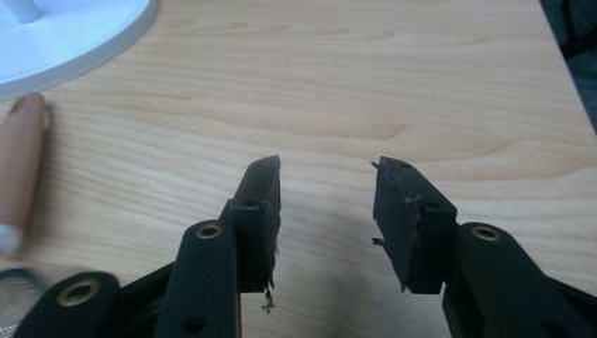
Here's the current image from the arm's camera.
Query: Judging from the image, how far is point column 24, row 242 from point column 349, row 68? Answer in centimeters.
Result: about 20.3 cm
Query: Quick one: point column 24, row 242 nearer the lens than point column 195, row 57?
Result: yes
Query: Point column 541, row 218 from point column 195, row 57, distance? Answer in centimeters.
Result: about 23.3 cm
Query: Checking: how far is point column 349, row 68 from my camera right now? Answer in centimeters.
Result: about 20.7 cm
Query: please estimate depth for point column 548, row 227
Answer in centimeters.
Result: about 12.9 cm
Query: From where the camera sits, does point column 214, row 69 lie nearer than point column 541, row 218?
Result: no
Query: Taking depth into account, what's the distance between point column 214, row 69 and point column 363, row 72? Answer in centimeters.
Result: about 10.4 cm
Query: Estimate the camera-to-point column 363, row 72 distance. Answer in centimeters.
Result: about 20.3 cm
